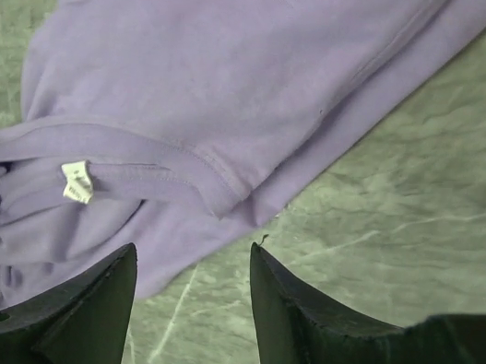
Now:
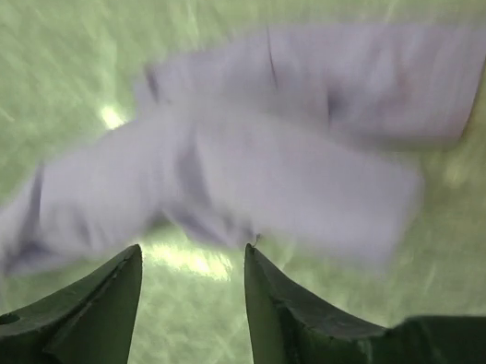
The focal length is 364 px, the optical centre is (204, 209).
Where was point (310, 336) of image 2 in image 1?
on the gripper
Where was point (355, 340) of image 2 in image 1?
on the gripper
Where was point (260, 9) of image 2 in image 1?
out of view
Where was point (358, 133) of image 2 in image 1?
out of view
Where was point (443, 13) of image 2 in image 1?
out of view
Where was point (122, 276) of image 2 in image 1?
on the gripper
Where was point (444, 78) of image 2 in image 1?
out of view
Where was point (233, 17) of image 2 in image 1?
out of view
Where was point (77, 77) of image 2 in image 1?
out of view
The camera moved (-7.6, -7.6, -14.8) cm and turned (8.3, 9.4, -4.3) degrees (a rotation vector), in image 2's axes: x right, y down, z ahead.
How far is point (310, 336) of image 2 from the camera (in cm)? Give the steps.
In image 1: it moves with the camera, so can't triangulate
Depth ≈ 6.1 cm
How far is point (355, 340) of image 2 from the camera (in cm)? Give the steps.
In image 1: it moves with the camera, so can't triangulate
Depth ≈ 4.2 cm
